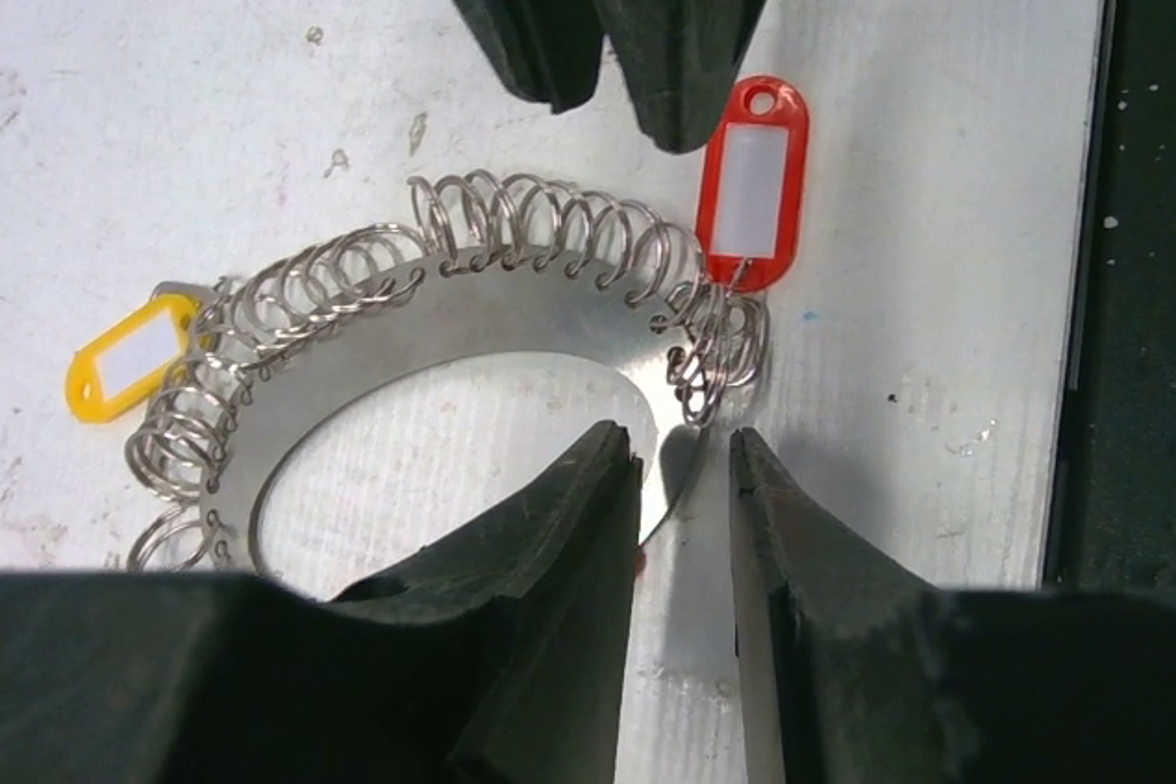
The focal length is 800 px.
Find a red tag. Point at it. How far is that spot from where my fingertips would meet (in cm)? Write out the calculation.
Where the fingertips would meet: pixel (677, 440), depth: about 14.9 cm
Red tag: pixel (756, 154), depth: about 17.7 cm
Ahead = object depth - fingertip depth = 17.7 - 14.9 = 2.8 cm
Right of the fingertips: about 1.6 cm
Down from the fingertips: about -6.0 cm
Total distance = sqrt(ahead^2 + right^2 + down^2) = sqrt(2.8^2 + 1.6^2 + (-6.0)^2) = 6.8 cm
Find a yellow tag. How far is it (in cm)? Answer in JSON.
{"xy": [123, 362], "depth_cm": 21.3}
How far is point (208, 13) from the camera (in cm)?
22.2
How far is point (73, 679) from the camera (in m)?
0.031
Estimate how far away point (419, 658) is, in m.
0.044
